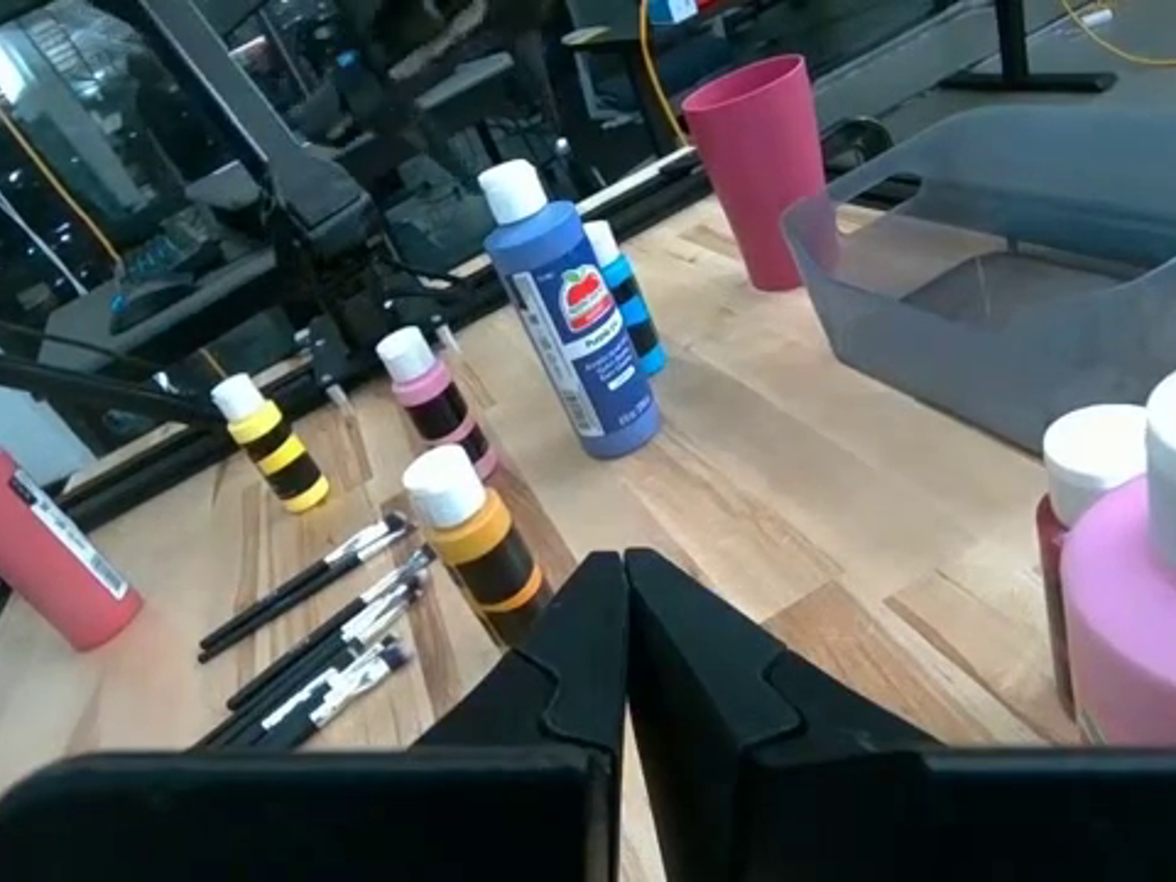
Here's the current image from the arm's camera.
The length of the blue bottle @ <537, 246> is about 16.4 centimeters.
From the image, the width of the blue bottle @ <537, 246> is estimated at 4.7 centimeters.
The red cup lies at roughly 46.0 centimeters from the camera.
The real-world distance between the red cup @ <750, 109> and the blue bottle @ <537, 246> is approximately 17.4 centimeters.
